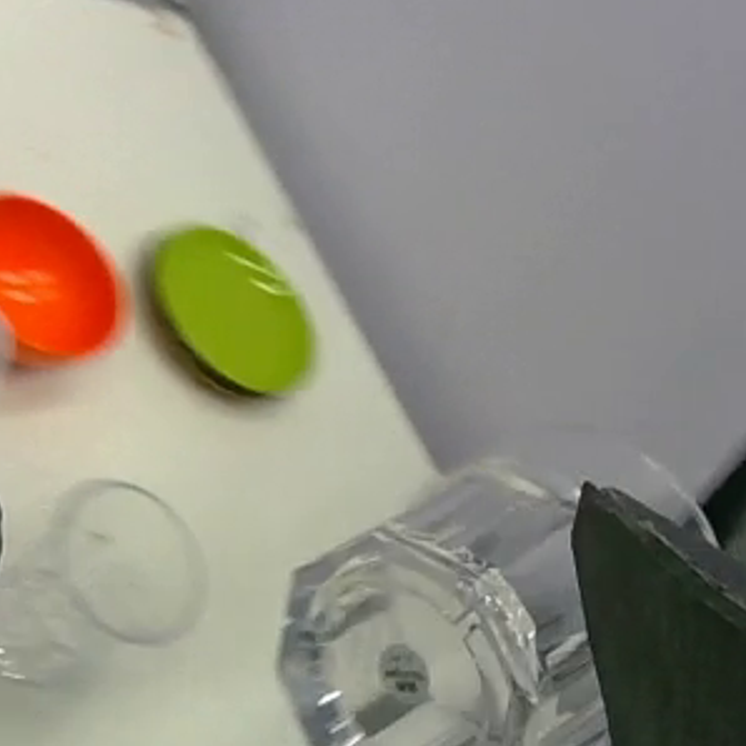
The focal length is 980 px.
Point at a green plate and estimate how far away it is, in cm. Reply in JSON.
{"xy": [224, 296], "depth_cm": 75.7}
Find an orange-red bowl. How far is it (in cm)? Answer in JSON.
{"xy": [18, 251], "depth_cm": 59.1}
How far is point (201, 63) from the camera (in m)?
0.945
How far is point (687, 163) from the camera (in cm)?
78.3
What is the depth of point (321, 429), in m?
0.787
